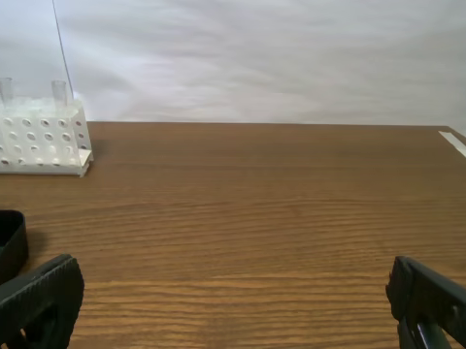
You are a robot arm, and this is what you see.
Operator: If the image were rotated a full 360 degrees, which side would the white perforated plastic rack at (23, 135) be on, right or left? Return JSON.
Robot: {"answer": "left"}
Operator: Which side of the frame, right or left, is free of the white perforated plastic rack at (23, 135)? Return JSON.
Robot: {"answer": "right"}
